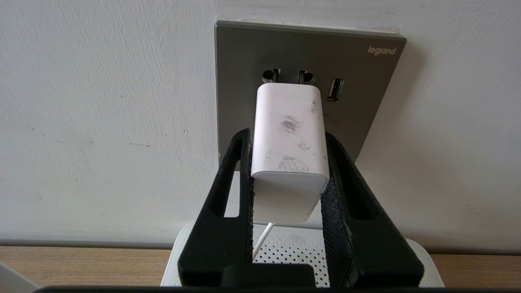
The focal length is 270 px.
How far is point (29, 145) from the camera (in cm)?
17.0
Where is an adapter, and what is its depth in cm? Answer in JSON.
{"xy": [289, 134], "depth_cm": 10.8}
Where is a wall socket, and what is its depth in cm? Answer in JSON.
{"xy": [309, 61], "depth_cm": 12.6}
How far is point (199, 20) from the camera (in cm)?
12.2
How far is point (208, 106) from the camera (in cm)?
15.1
